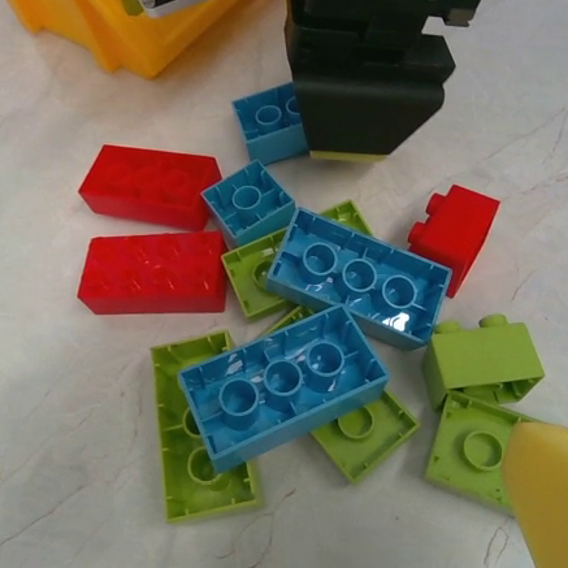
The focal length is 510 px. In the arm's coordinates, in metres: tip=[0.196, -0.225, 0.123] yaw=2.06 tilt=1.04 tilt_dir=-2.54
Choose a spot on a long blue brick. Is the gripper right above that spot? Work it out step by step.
Long blue brick: at (271, 390)
Where the gripper would land: (301, 518)
Offset right in the picture: about -0.005 m
Offset up in the picture: about 0.033 m
Picture right, in the arm's axes = (cos(yaw), sin(yaw)) = (cos(2.06), sin(2.06)) = (-0.470, 0.883)
Picture up, in the arm's axes = (-sin(yaw), cos(yaw)) = (-0.883, -0.470)
Move = offset right * picture right + offset up * picture up = -0.005 * (-0.470, 0.883) + 0.033 * (-0.883, -0.470) = (-0.027, -0.020) m
New position = tip + move = (0.196, -0.225) + (-0.027, -0.020) = (0.169, -0.245) m
Length of the move = sqrt((-0.027)^2 + (-0.020)^2) = 0.034 m
Lined up (within 0.02 m)? 0.034 >= 0.02, so no
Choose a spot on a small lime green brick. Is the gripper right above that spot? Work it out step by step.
Small lime green brick: at (490, 361)
Where the gripper would land: (301, 518)
Offset right in the picture: about 0.067 m
Offset up in the picture: about 0.041 m
Picture right, in the arm's axes = (cos(yaw), sin(yaw)) = (cos(2.06), sin(2.06)) = (-0.470, 0.883)
Picture up, in the arm's axes = (-sin(yaw), cos(yaw)) = (-0.883, -0.470)
Move = offset right * picture right + offset up * picture up = 0.067 * (-0.470, 0.883) + 0.041 * (-0.883, -0.470) = (-0.068, 0.040) m
New position = tip + move = (0.196, -0.225) + (-0.068, 0.040) = (0.128, -0.185) m
Length of the move = sqrt((-0.068)^2 + 0.040^2) = 0.079 m
Lined up (within 0.02 m)? 0.079 >= 0.02, so no
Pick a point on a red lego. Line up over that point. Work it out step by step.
Red lego: at (450, 238)
Where the gripper would land: (301, 518)
Offset right in the picture: about 0.065 m
Offset up in the picture: about 0.091 m
Picture right, in the arm's axes = (cos(yaw), sin(yaw)) = (cos(2.06), sin(2.06)) = (-0.470, 0.883)
Picture up, in the arm's axes = (-sin(yaw), cos(yaw)) = (-0.883, -0.470)
Move = offset right * picture right + offset up * picture up = 0.065 * (-0.470, 0.883) + 0.091 * (-0.883, -0.470) = (-0.111, 0.015) m
New position = tip + move = (0.196, -0.225) + (-0.111, 0.015) = (0.085, -0.210) m
Length of the move = sqrt((-0.111)^2 + 0.015^2) = 0.112 m
Already lined up (within 0.02 m)? 0.112 >= 0.02, so no
